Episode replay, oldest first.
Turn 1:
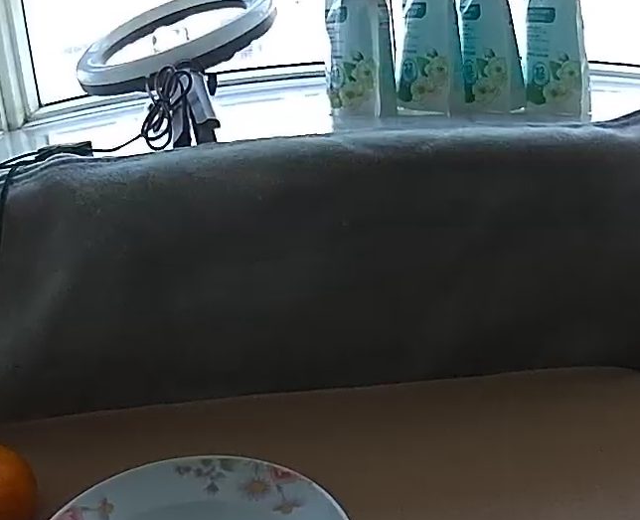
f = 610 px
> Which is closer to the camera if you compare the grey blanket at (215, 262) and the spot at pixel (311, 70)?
The grey blanket at (215, 262)
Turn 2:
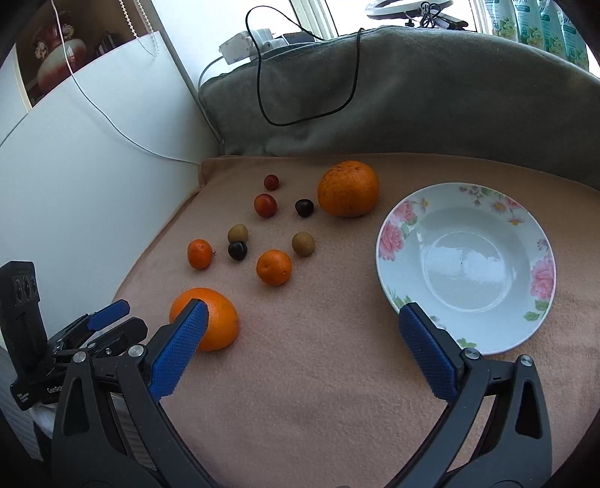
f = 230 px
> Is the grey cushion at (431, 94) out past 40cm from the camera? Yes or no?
No
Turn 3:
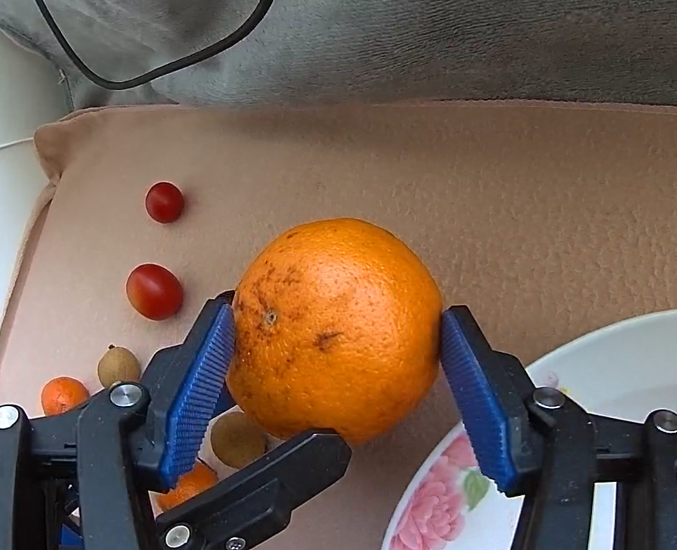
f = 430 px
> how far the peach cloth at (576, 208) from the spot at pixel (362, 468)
Around 13.8cm
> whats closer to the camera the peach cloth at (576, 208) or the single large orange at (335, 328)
The single large orange
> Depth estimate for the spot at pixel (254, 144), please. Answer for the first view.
Around 39.1cm
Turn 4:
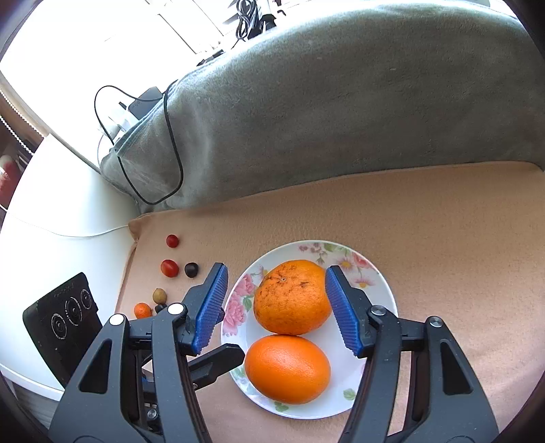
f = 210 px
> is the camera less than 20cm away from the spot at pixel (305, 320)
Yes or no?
Yes
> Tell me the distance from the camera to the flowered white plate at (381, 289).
Around 15.1cm
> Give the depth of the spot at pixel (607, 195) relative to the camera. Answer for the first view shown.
Around 39.0cm
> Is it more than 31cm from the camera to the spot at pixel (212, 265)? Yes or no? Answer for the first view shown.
Yes
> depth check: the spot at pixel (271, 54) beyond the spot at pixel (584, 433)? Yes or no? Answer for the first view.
Yes
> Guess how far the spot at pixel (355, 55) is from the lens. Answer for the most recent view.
Around 11.0cm
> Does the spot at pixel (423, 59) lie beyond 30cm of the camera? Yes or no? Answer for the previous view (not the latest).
No
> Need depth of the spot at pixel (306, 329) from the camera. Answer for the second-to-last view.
Around 10.9cm
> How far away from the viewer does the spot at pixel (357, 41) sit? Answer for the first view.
Around 52.7cm
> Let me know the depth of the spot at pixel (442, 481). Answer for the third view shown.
Around 13.3cm
